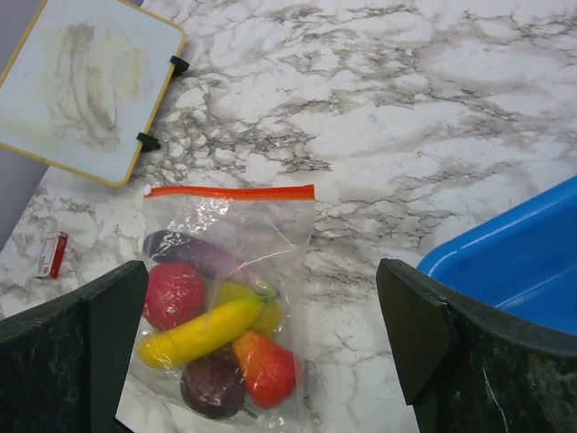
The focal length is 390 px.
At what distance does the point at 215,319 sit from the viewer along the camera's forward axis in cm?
36.8

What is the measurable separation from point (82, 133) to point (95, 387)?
556 millimetres

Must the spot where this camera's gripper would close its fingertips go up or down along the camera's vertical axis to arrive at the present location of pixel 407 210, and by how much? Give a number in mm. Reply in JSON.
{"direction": "up", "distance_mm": 26}

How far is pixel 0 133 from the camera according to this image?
52.9cm

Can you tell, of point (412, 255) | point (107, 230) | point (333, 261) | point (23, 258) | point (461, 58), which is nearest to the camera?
point (412, 255)

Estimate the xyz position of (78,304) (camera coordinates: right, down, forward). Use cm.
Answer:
(-5.3, 2.2, 9.6)

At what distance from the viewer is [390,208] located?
1.422ft

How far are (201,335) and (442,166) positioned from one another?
30.7 centimetres

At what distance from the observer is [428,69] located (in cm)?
48.1

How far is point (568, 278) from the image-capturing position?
0.342 m

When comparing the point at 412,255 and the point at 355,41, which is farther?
the point at 355,41

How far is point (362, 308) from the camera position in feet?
1.329

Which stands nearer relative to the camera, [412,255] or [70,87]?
[412,255]

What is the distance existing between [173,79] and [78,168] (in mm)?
224

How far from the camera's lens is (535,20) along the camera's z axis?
451 millimetres

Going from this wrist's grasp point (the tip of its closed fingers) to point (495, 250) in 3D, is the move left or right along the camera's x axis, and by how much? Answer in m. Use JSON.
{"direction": "right", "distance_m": 0.154}

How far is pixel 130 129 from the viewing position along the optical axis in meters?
0.595

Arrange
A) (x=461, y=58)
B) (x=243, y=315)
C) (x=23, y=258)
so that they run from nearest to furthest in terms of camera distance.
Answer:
1. (x=243, y=315)
2. (x=461, y=58)
3. (x=23, y=258)

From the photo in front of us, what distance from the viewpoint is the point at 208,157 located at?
0.567 m

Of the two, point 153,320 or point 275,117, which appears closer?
point 153,320

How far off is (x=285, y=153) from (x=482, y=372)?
45.6 centimetres

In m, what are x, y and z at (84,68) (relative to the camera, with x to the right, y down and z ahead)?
(-0.311, -0.226, 0.586)

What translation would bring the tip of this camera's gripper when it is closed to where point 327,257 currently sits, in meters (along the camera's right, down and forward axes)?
(0.054, 0.027, 0.292)

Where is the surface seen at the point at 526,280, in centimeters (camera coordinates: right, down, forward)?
(20.8, 5.6, 34.2)

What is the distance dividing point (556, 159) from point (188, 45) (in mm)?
587

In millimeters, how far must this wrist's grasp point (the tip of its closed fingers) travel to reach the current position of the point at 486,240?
186

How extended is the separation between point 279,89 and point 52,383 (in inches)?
20.81
